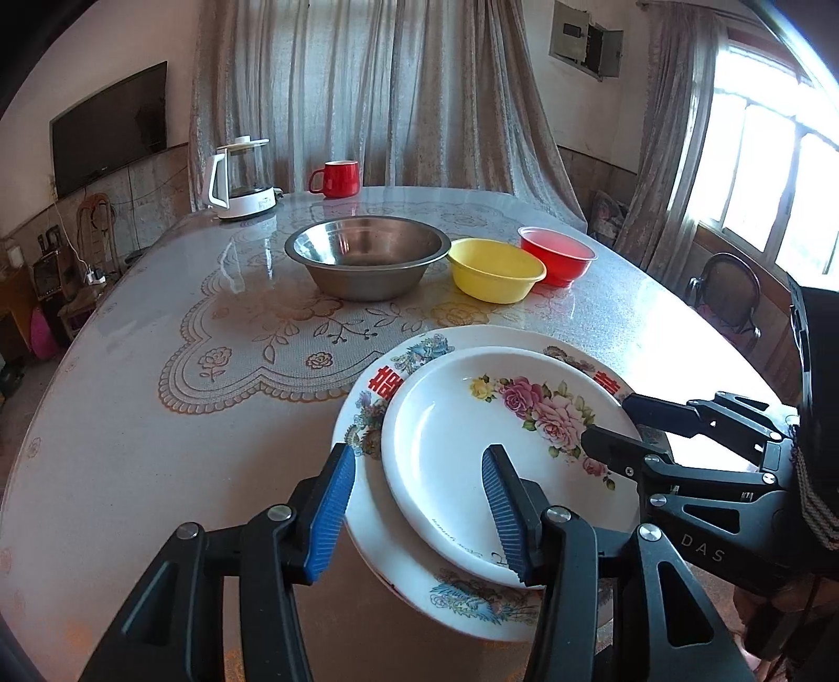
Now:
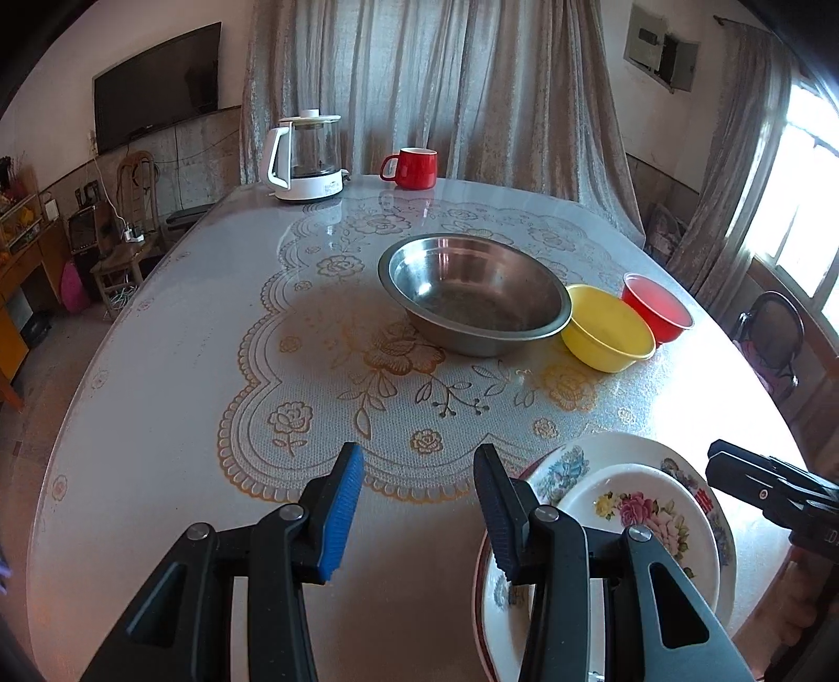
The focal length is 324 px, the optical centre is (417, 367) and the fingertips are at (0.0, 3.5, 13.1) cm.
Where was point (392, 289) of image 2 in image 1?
[291, 254]
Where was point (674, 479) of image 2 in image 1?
[559, 360]
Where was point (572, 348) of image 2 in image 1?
[461, 286]
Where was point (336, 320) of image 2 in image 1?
[258, 293]
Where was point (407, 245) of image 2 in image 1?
[311, 229]
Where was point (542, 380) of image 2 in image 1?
[431, 313]
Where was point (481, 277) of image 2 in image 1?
[377, 247]
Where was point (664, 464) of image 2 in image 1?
[548, 351]
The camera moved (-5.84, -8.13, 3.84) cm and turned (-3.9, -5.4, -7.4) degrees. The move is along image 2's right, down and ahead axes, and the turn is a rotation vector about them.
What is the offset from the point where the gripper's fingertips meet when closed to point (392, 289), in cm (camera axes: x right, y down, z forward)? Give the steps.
Same point in image 1: (291, 254)
Lens distortion: too large to triangulate
Estimated depth ≈ 24.4 cm
Right of the camera = (x − centre x) × depth ÷ focal length = (392 − 417) × 24.4 ÷ 324 = -1.9 cm
Down from the camera = (y − centre y) × depth ÷ focal length = (289 − 367) × 24.4 ÷ 324 = -5.9 cm
From the fingertips = (right, down, depth) − fingertips = (-1.9, -5.9, 24.4) − (0.0, 3.5, 13.1) = (-1.9, -9.4, 11.3) cm
Between the fingers? no
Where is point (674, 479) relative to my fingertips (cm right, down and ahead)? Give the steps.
Same point in image 1: (559, 360)
Lens distortion: too large to triangulate
Estimated depth ≈ 15.9 cm
Right of the camera ≈ 17.6 cm
Down from the camera ≈ 7.7 cm
From the fingertips = (right, down, depth) − fingertips = (17.6, 7.7, 15.9) − (0.0, 3.5, 13.1) = (17.6, 4.2, 2.8) cm
Between the fingers? no
